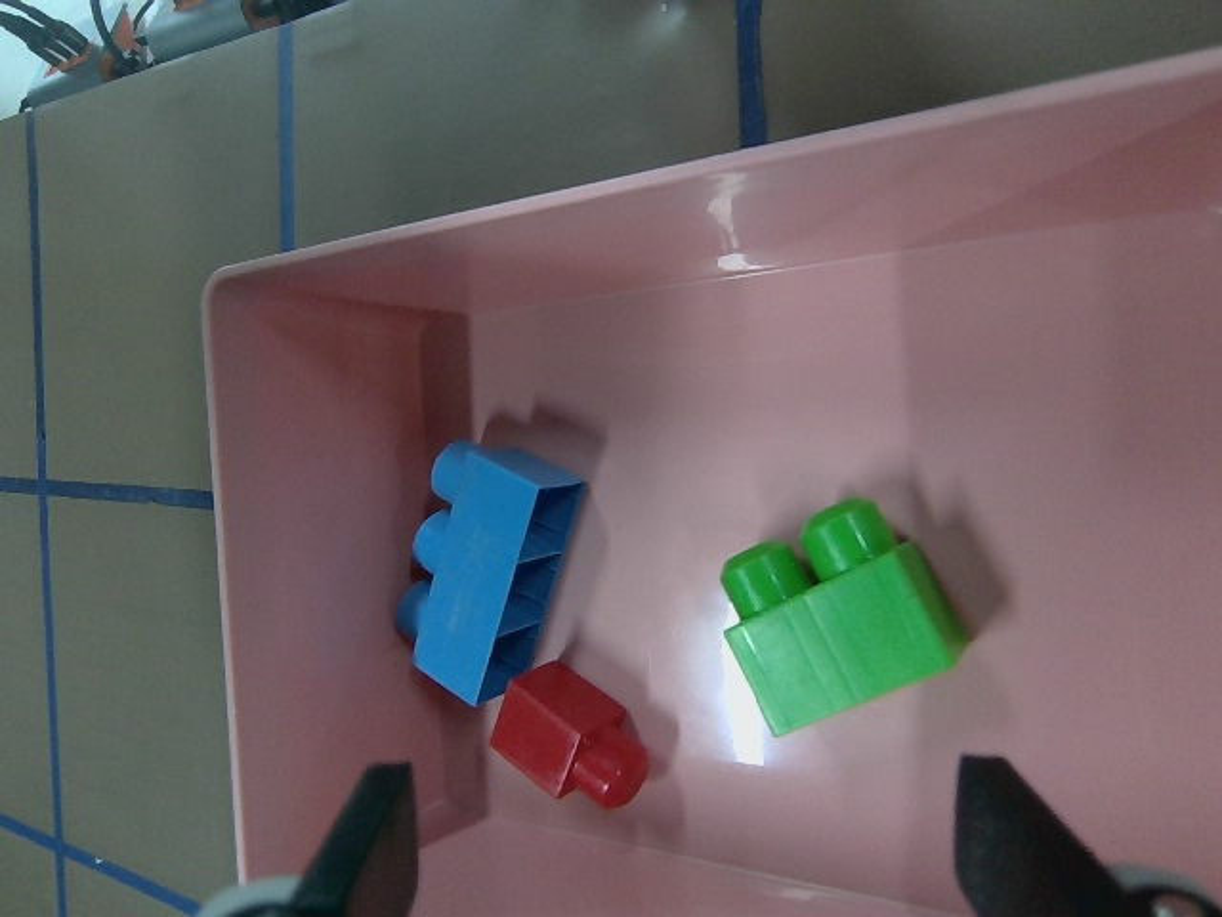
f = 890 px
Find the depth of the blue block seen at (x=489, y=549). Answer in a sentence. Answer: It's roughly 34.1 centimetres from the lens.
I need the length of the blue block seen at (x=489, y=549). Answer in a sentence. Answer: I make the blue block seen at (x=489, y=549) about 9.7 centimetres.
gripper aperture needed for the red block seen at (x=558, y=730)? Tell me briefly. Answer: Somewhere near 4.2 centimetres.
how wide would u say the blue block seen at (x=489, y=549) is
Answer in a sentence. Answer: I'd say 5.9 centimetres.
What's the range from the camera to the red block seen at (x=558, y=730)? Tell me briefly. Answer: 33.5 centimetres.
